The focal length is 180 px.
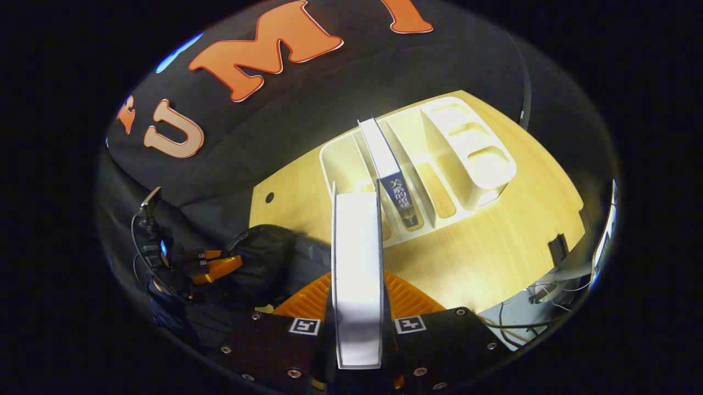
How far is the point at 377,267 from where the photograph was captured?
11.5cm

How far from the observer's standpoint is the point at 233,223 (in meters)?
0.720

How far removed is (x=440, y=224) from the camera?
35.6 centimetres

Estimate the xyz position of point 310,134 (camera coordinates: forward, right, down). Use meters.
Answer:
(0.605, -0.158, -0.294)

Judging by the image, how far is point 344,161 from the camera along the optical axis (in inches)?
16.35

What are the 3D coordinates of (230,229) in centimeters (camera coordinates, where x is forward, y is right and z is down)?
(71.4, -60.7, 15.0)

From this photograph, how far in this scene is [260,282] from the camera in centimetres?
32.9

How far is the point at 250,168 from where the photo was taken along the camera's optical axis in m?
0.670

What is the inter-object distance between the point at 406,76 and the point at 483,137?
0.375 meters

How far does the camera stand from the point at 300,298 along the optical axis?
9.5 cm

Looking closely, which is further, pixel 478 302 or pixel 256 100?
pixel 256 100

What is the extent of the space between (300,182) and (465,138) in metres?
0.561

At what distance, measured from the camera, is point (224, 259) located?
0.247 meters

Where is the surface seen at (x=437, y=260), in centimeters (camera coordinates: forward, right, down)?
(32.6, 18.0, 13.8)

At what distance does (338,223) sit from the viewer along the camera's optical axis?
5.25 inches

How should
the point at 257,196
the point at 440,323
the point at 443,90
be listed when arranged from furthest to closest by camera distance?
the point at 257,196
the point at 443,90
the point at 440,323

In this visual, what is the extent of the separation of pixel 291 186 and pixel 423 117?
53.6 centimetres

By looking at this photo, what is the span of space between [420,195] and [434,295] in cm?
26.5

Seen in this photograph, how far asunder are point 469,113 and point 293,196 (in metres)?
0.618

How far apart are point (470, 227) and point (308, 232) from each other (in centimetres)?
44.4

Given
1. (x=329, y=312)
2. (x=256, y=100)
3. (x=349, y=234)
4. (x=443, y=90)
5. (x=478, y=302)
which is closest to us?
(x=329, y=312)

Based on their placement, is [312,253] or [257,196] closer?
[312,253]

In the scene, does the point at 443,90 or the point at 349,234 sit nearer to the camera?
the point at 349,234
